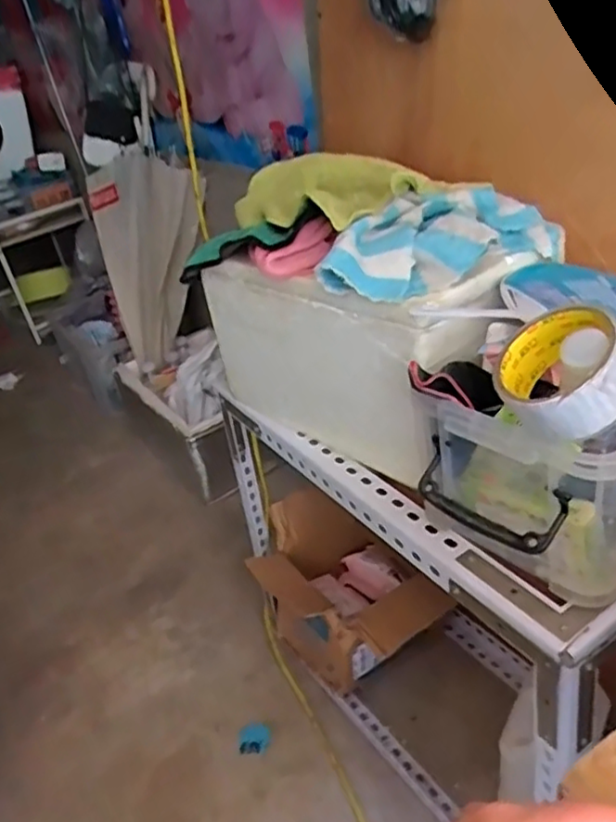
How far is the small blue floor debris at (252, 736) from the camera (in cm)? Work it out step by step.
Edges: (238, 738), (271, 738)
Real span ≈ 5.2 cm
Apparent span = 271 - 238 = 33 px
Focal length ≈ 660 px
Distance from the camera = focal length · real span / apparent span = 660 · 5.2 / 33 = 104.0 cm
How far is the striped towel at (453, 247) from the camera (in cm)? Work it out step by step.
Edges: (322, 285), (557, 224)
Real span ≈ 22.6 cm
Apparent span = √((557 - 322)² + (285 - 224)²) = 243 px
Distance from the camera = focal length · real span / apparent span = 660 · 22.6 / 243 = 61.4 cm
